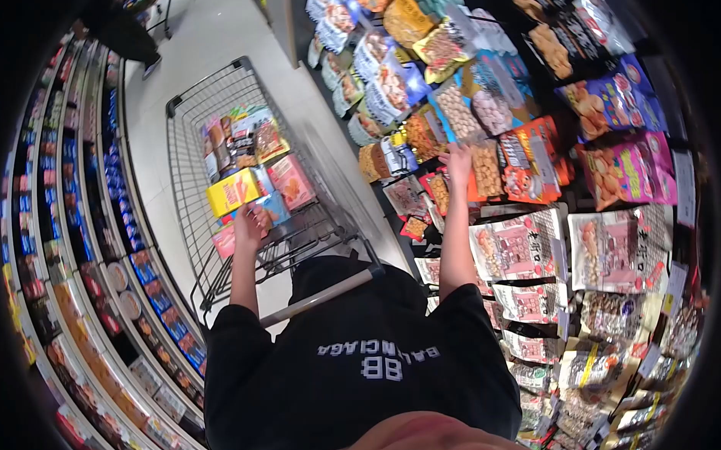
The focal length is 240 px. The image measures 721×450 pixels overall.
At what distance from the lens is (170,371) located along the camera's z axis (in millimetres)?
837

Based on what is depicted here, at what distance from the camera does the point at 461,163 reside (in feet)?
1.50

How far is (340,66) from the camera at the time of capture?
1026 mm

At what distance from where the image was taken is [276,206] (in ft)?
2.74

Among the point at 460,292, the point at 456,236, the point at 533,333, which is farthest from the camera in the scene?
the point at 533,333

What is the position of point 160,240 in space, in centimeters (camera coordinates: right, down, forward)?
(-139.9, 8.4, 120.2)

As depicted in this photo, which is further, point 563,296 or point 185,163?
point 185,163

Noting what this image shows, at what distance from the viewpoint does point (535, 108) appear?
37.2 cm

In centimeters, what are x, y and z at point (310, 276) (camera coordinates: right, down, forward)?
(-13.1, 13.3, 59.1)

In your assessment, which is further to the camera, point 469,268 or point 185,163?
point 185,163

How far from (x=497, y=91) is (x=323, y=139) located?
1.14 m

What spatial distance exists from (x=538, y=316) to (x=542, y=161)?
47.7 cm

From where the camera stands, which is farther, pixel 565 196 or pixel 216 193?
pixel 216 193

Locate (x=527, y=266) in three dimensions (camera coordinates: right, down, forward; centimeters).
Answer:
(43.1, 10.1, 48.8)

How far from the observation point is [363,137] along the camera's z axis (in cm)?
117.1

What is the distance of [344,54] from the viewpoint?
3.065 feet

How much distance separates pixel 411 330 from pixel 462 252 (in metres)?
0.19

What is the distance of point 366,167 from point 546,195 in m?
0.92

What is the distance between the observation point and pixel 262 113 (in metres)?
0.82

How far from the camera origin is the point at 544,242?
43.3 centimetres

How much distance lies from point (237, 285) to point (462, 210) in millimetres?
498

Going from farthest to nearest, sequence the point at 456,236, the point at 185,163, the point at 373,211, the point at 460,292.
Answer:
the point at 373,211 → the point at 185,163 → the point at 456,236 → the point at 460,292

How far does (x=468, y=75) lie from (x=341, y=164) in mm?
1025
